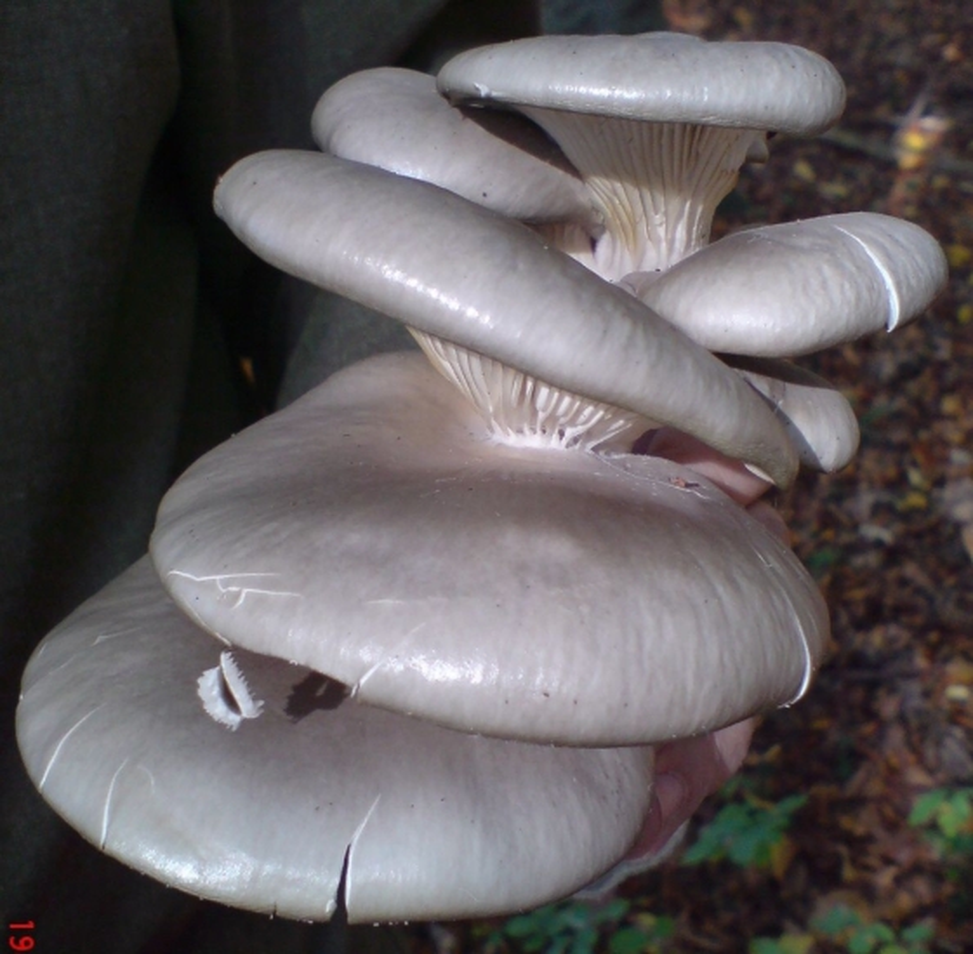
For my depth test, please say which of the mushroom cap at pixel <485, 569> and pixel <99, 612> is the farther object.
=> pixel <99, 612>
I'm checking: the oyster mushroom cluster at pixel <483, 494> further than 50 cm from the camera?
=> no
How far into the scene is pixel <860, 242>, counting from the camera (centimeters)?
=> 29.4
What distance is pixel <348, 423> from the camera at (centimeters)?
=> 31.1
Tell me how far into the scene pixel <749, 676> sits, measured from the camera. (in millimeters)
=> 264
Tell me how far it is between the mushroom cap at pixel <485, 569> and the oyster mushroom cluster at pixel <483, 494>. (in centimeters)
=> 2.4
